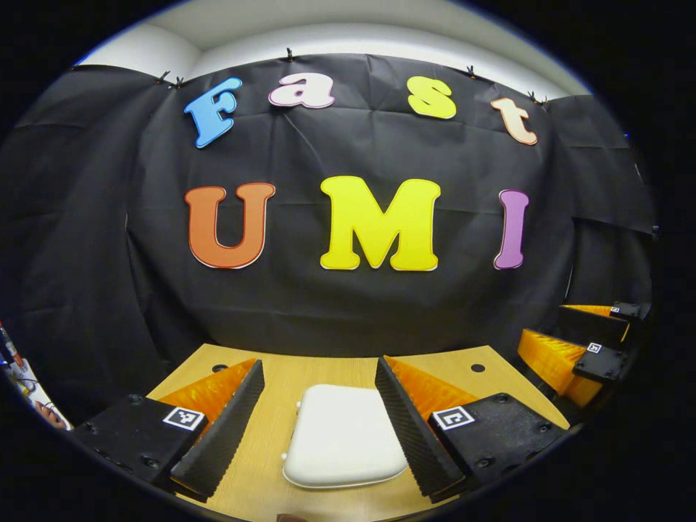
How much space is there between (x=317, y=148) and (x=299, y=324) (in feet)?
1.978

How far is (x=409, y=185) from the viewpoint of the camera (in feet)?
2.004

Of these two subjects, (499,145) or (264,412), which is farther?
(499,145)

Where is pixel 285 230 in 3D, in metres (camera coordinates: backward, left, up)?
(-0.631, 0.177, 0.100)

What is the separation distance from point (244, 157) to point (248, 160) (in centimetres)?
2.0

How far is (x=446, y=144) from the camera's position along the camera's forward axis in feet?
1.962

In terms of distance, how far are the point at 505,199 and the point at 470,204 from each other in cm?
15.1

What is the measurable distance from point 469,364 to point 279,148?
3.227 feet

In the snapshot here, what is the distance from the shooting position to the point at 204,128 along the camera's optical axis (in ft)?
1.868

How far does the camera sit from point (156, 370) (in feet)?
1.920

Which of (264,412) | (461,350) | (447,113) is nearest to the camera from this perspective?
(264,412)

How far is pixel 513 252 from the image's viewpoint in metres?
0.620

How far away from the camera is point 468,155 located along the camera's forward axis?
600 mm

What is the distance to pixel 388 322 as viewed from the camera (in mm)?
663

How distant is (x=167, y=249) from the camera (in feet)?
1.970

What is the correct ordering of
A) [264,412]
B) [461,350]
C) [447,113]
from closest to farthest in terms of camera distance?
[264,412] < [447,113] < [461,350]

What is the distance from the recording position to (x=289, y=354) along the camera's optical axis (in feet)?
2.230

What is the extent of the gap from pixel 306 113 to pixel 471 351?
1.066 m

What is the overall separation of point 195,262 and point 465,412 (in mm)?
789

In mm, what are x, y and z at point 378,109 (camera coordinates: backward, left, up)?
(-583, -111, 548)

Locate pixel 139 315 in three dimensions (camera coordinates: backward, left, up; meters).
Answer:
(-0.570, 0.771, -0.234)

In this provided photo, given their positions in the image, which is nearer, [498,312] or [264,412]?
[264,412]

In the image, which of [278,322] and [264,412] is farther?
[278,322]
